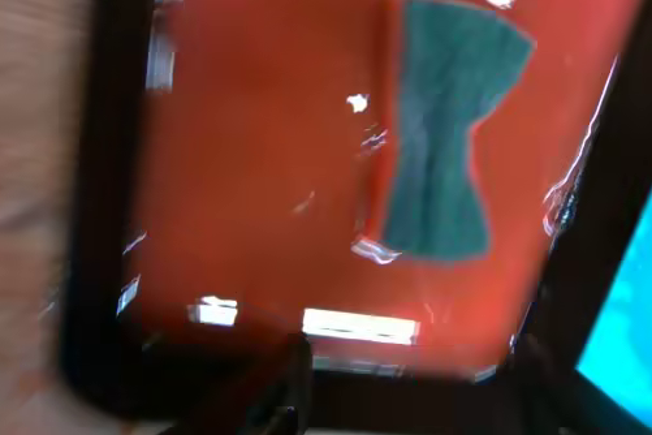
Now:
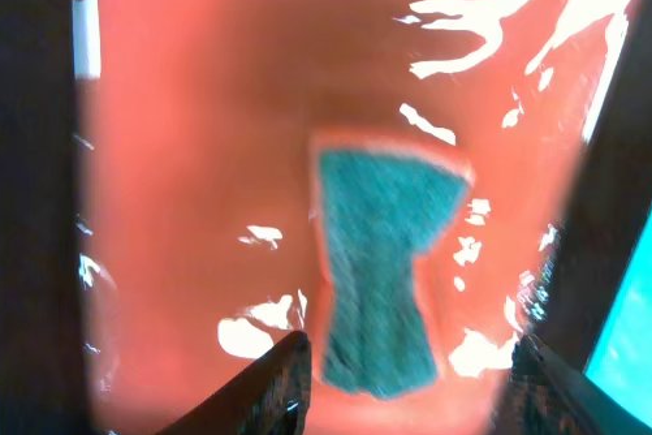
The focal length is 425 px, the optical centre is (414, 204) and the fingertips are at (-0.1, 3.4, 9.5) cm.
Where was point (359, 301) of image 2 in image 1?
[429, 155]
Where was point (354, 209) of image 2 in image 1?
[434, 56]
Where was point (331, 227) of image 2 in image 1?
[407, 79]
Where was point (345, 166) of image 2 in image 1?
[430, 12]
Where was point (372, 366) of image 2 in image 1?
[435, 225]
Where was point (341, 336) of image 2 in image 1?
[406, 194]
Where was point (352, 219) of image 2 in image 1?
[430, 68]
